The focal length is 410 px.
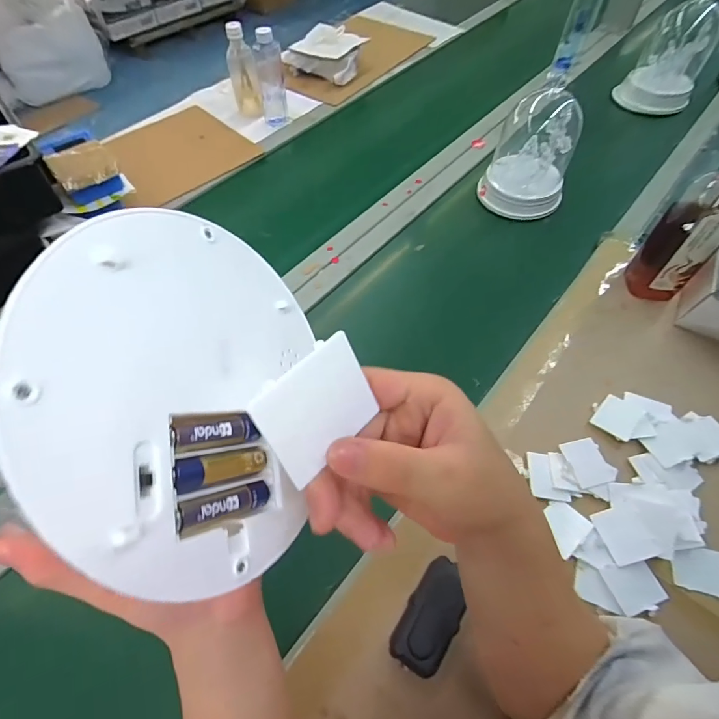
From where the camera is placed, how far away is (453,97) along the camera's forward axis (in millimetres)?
1071

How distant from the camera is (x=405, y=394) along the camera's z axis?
21.2 cm

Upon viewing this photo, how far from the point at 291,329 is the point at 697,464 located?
1.766 ft

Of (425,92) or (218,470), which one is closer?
(218,470)

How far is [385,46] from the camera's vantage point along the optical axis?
1.217 meters

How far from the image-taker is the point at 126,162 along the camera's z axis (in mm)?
857

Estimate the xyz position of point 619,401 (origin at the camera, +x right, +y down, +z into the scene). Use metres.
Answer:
(0.339, 0.056, 0.549)

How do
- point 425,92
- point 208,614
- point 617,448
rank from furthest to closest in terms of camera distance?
point 425,92, point 617,448, point 208,614

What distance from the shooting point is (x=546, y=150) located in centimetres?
73.5

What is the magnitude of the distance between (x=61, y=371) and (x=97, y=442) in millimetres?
24

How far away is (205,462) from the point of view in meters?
0.164

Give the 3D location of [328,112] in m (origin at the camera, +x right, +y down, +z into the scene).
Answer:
(-0.079, -0.615, 1.038)

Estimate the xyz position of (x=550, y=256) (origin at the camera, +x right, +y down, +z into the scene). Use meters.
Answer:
(0.499, -0.271, 1.099)

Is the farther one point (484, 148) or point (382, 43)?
point (382, 43)

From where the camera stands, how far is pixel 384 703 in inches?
15.12

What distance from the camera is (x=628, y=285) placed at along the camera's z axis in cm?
69.6

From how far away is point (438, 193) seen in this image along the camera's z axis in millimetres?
855

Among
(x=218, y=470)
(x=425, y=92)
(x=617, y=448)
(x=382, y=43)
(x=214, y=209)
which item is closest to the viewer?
(x=218, y=470)

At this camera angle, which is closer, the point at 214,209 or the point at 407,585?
the point at 407,585

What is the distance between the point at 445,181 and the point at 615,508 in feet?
2.231

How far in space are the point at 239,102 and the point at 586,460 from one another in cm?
106.9

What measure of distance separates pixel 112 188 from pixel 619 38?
146.0cm

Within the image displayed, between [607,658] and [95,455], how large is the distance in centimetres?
36.3
